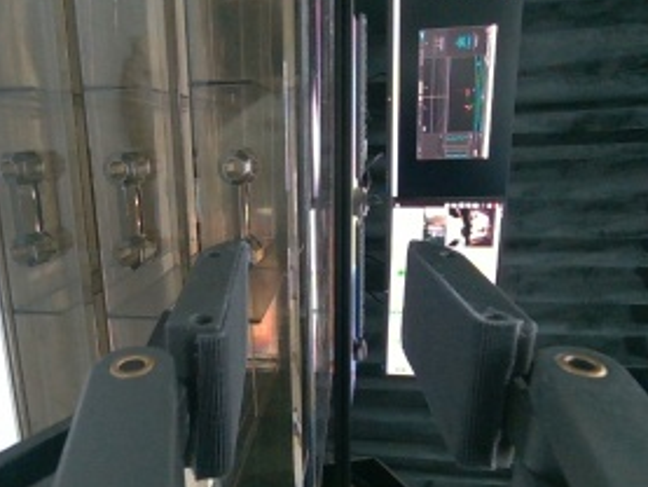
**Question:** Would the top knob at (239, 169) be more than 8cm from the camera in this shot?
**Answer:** Yes.

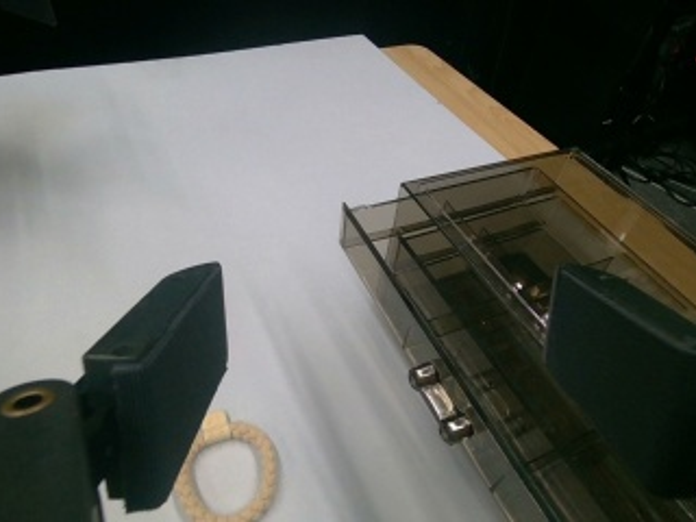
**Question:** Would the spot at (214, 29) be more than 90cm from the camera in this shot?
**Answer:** No.

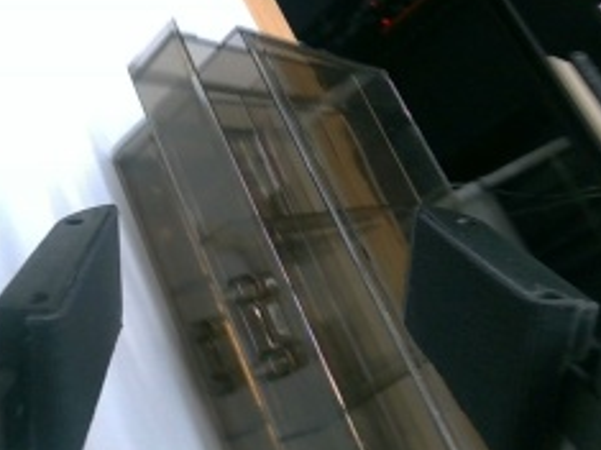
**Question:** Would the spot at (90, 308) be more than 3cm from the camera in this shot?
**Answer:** Yes.

